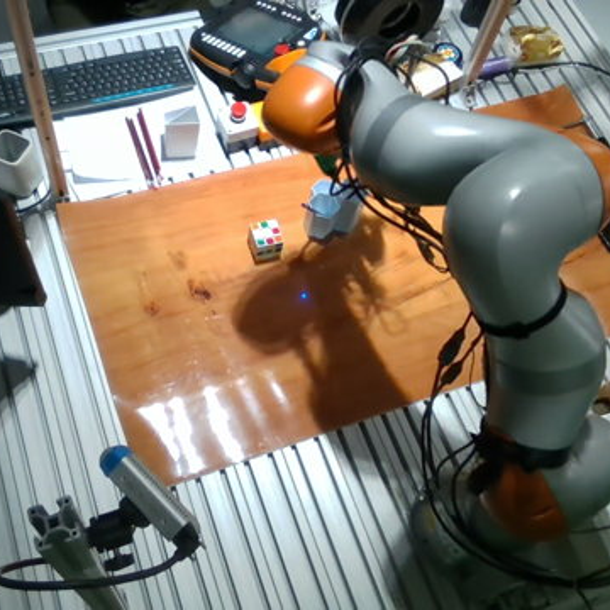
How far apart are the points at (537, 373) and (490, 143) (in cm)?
27.4
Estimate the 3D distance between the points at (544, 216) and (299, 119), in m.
0.401
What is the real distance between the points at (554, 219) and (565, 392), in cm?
22.1
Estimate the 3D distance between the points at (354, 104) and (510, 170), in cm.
34.4
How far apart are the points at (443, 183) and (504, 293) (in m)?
0.180
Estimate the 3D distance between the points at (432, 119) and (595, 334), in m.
0.316
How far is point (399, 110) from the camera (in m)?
0.950
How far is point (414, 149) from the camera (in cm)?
92.4
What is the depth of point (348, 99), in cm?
108.3
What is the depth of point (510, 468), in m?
0.942
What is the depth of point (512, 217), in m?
0.784
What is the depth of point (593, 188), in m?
0.811
